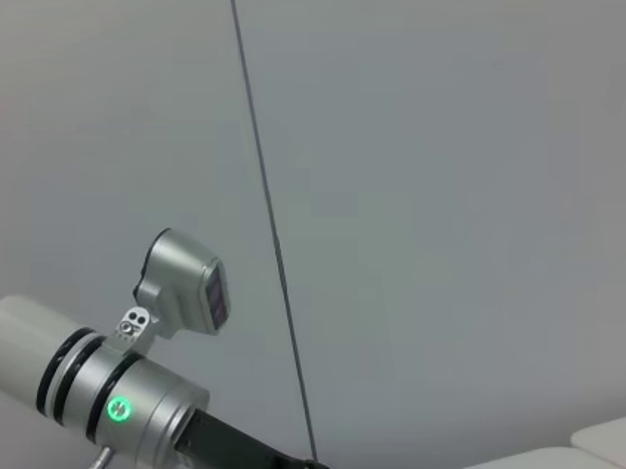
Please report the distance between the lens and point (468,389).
86.3 cm
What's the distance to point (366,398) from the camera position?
84.3 cm
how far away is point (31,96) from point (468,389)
48.0 cm
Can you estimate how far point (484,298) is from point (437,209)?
9.8 cm
